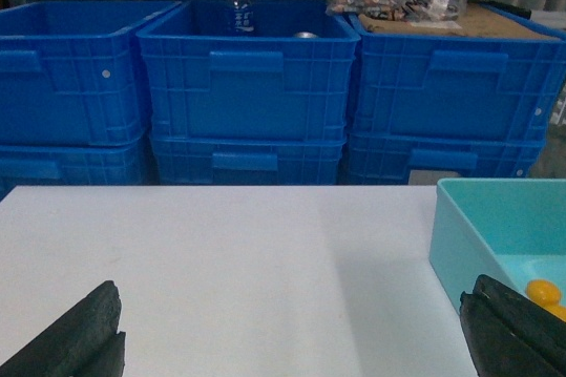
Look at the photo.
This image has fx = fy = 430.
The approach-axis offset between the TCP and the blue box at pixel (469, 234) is 9.2 inches.
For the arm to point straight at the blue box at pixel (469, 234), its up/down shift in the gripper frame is 6.2 inches down.
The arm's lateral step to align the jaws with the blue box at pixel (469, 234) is 7.2 inches to the right.
